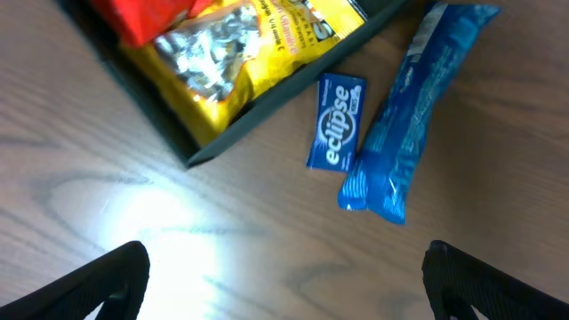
sensor-to-surface at <353, 46> distance: 22.1 cm
3D dist the surface at <461, 215> to the surface at <353, 46>: 18.5 cm
viewer distance to the surface at <461, 215>: 26.7 cm
the surface at <291, 213> to the surface at <27, 114> straight line: 24.0 cm
the surface at <27, 114> range from camera: 24.1 cm
sensor-to-surface at <342, 214> distance: 26.1 cm
estimated depth of the surface at <427, 152>: 26.1 cm
distance from camera to the surface at <169, 248>: 25.5 cm
